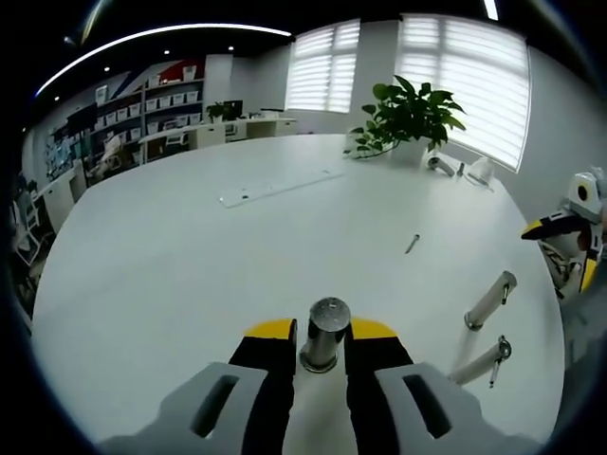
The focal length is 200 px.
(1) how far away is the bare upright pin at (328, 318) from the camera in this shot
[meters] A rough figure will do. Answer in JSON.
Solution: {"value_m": 0.09}
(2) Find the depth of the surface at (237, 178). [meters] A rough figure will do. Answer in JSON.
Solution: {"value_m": 0.40}
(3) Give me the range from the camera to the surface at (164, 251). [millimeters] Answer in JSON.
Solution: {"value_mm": 192}
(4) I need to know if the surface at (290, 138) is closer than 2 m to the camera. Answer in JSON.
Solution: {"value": true}
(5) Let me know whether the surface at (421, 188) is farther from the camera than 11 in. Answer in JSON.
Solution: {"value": true}
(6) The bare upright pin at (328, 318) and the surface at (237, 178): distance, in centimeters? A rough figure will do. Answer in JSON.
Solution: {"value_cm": 39}
